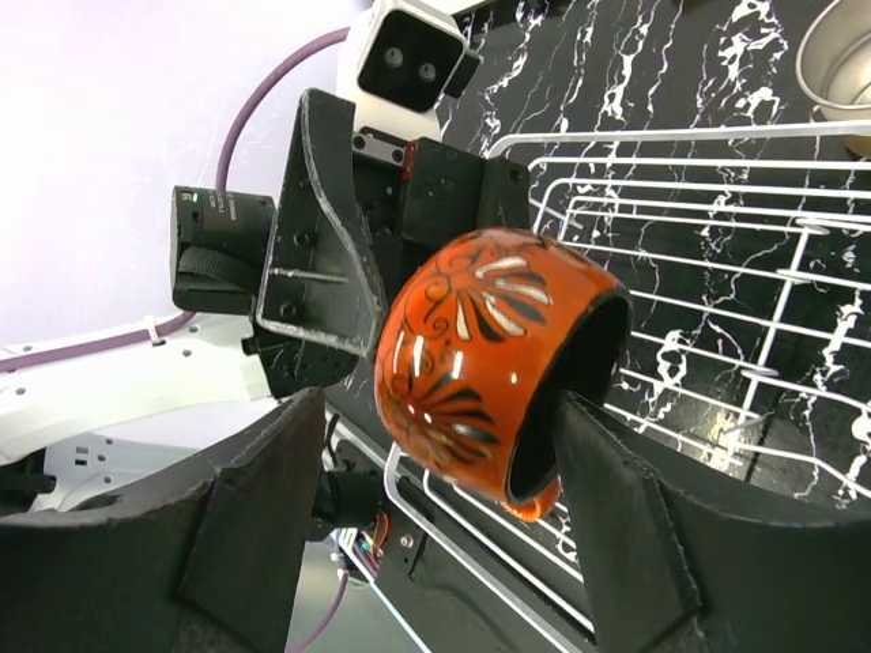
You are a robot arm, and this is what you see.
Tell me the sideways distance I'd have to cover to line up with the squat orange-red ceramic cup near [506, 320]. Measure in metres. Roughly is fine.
right 0.02 meters
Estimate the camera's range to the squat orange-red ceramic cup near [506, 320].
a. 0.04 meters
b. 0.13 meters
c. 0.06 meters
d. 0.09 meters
b
